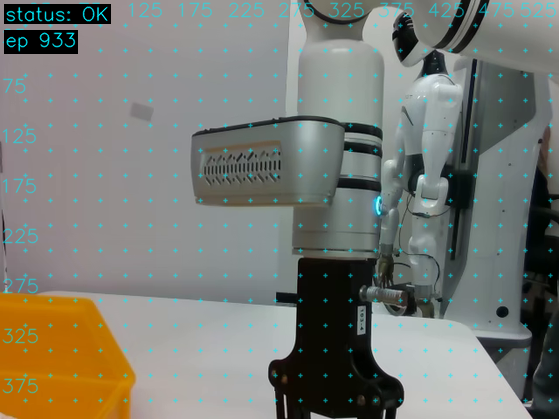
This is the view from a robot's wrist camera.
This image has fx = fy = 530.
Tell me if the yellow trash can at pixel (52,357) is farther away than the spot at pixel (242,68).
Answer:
nope
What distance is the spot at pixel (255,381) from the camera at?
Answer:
around 0.532 metres
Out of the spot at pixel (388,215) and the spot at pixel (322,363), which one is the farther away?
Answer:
the spot at pixel (388,215)
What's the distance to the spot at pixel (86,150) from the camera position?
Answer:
around 0.758 metres
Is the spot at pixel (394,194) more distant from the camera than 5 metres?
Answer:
nope
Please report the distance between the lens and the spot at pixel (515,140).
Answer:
around 1.822 metres
